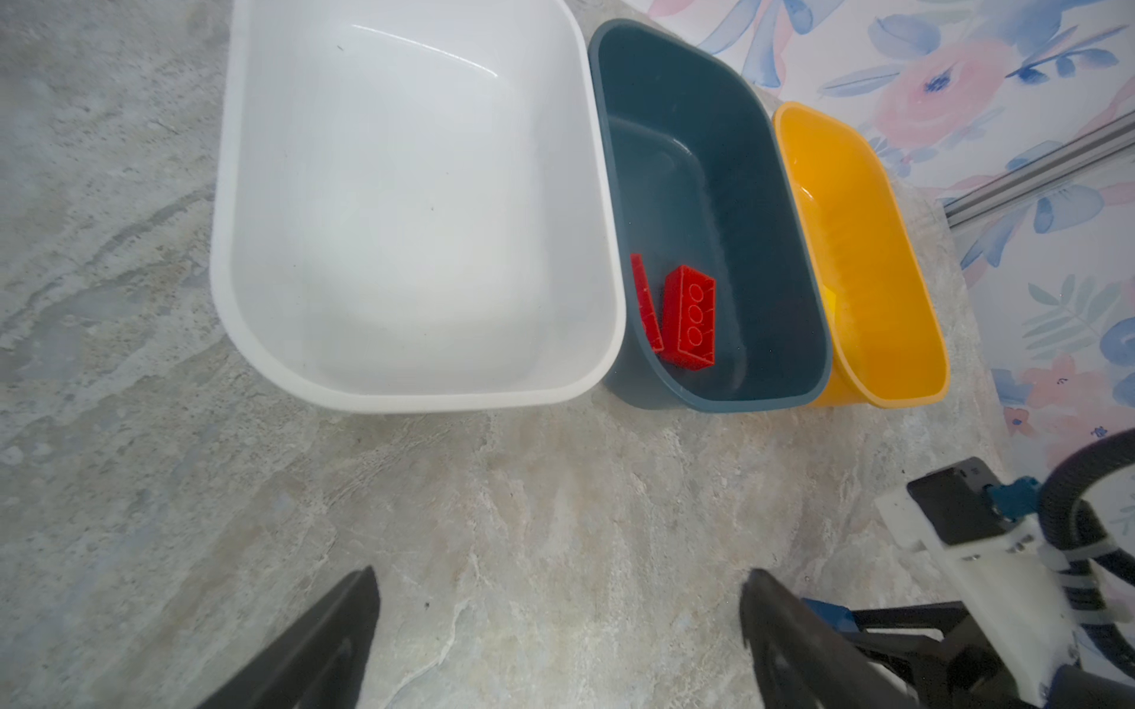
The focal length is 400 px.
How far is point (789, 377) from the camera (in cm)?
27.5
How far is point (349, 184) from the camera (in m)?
0.219
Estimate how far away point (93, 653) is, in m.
0.141
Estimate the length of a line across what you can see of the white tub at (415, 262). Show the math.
Physical span ≈ 16.4 cm
Edges: (215, 206), (610, 206)
Span in the image = 610 - 215 = 395 px
